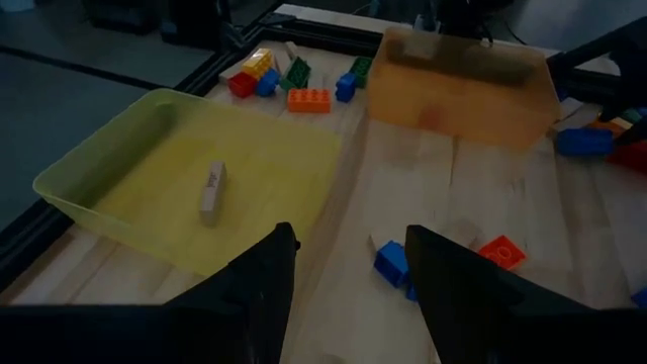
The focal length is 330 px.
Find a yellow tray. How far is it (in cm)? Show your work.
Position in the image: (106, 167)
Opposite edges: (67, 152), (319, 216)
Apparent size = sqrt((319 - 67)^2 + (216 - 152)^2) = 260 px
Actual size: about 26.8 cm
Depth = focal length * actual size / apparent size = 330 * 26.8 / 260 = 34.0 cm
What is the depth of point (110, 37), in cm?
246.8
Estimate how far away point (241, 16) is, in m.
2.797
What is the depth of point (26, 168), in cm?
156.8
